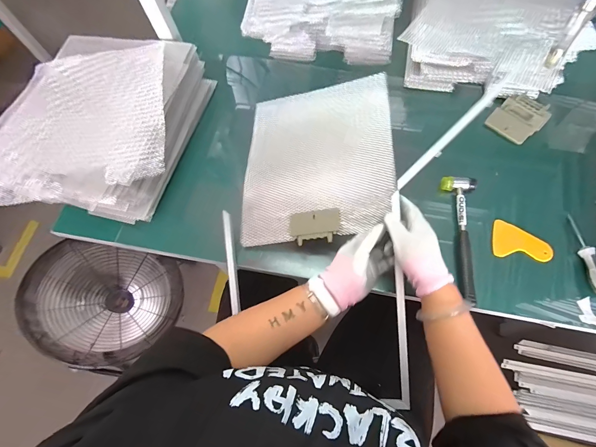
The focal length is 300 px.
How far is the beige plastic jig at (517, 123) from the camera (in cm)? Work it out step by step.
Edges: (536, 100), (503, 137)
Actual size ~ 10.1 cm
Apparent size = sqrt((536 - 503)**2 + (137 - 100)**2) = 50 px
Depth = focal length * actual size / apparent size = 300 * 10.1 / 50 = 60.6 cm
